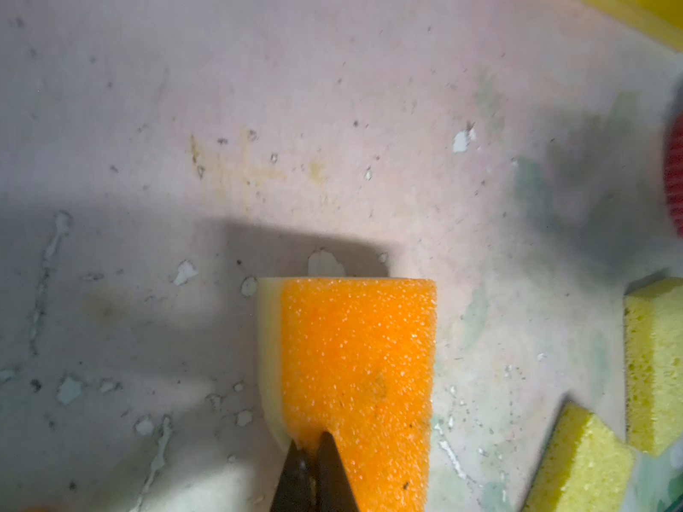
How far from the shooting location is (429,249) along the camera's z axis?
0.151 m

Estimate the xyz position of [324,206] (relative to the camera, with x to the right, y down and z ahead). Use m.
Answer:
(-0.008, -0.019, 0.123)

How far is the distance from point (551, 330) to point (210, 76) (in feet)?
0.768

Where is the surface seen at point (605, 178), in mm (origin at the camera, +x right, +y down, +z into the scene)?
(184, -50, 231)

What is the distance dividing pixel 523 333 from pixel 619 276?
118mm

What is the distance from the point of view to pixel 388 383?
0.308 feet

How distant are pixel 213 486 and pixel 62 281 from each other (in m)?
0.085

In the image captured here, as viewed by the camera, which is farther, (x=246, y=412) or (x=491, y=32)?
(x=491, y=32)

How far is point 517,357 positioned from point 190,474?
187 millimetres

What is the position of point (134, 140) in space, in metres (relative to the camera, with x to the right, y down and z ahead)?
(-0.068, -0.035, 0.090)

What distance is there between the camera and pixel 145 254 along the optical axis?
9.0 cm

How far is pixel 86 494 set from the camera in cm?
7.9

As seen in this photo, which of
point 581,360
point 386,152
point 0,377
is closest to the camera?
point 0,377

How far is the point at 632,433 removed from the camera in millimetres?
248

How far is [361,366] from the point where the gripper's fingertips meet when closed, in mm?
31

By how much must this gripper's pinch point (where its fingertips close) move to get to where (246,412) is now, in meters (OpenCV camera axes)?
(-0.026, -0.001, 0.016)

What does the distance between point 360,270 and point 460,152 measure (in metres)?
0.083

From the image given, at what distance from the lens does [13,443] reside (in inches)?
2.80

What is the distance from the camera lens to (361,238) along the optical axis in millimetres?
132

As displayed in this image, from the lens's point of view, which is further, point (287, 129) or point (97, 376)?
point (287, 129)

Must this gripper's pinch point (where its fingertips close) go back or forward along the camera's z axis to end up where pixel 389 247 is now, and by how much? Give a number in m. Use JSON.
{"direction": "forward", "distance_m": 0.050}

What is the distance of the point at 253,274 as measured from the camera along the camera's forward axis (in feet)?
0.353

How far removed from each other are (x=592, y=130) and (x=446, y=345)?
0.180 meters

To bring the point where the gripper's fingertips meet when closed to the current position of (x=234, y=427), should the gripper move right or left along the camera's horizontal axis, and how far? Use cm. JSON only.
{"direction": "left", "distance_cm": 3.0}

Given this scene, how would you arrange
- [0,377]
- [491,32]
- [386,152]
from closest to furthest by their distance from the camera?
1. [0,377]
2. [386,152]
3. [491,32]

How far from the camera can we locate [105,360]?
8.3 cm

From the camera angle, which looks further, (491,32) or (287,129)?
(491,32)
